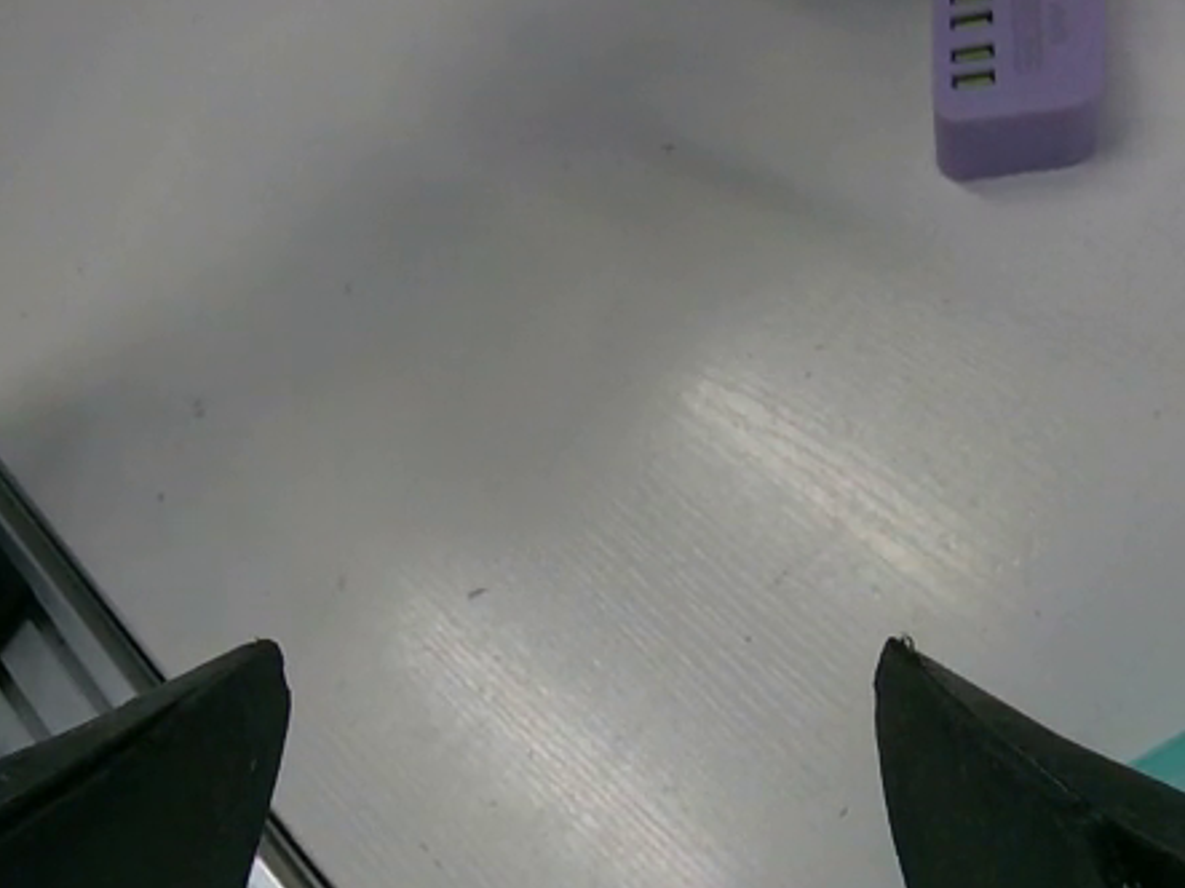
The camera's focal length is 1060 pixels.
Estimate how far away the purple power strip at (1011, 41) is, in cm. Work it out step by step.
Actual size ≈ 4.9 cm
Opposite edges: (934, 41), (1103, 41)
Apparent size = 1103 - 934 = 169 px
Distance = focal length · actual size / apparent size = 1060 · 4.9 / 169 = 30.7 cm
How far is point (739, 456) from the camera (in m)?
0.351
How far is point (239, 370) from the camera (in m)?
0.444
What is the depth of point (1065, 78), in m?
0.308
